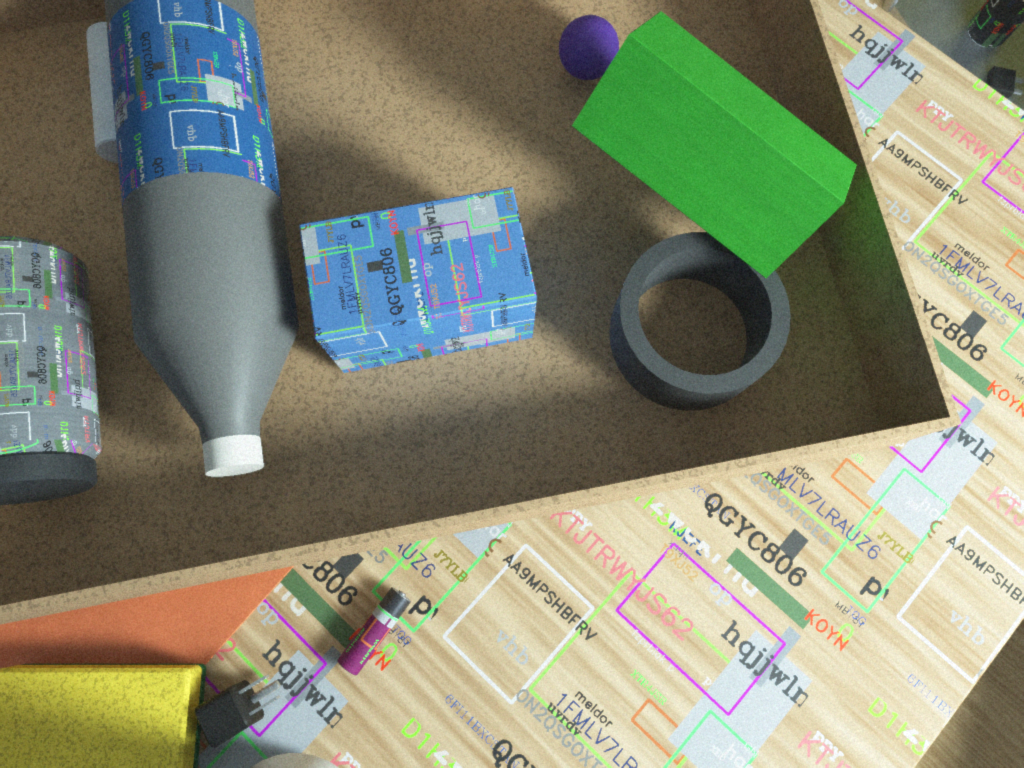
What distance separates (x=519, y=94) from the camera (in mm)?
524

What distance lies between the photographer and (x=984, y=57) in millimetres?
1287

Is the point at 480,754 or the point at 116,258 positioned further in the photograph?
the point at 116,258

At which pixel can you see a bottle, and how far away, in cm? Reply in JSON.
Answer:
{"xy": [202, 214], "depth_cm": 40.8}

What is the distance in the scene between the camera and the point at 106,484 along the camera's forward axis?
0.460 m

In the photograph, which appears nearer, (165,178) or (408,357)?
(165,178)

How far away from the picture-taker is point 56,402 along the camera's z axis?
0.410m

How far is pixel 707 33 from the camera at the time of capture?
53.6 centimetres

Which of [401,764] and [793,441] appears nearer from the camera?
[401,764]

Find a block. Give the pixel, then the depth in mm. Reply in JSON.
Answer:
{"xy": [714, 144], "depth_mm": 402}

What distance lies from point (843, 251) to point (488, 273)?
0.227 m

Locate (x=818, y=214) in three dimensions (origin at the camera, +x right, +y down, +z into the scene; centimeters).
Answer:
(15.9, -8.8, 39.9)

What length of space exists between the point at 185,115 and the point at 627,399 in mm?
300

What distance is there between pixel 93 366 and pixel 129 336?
40 mm

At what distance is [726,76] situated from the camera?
41.5 centimetres

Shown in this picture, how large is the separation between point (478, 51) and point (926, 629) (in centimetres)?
46.5

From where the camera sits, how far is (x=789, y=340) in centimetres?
48.4

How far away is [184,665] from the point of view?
1.406 ft

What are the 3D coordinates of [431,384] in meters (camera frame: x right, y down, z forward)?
(-0.050, 0.000, 0.476)
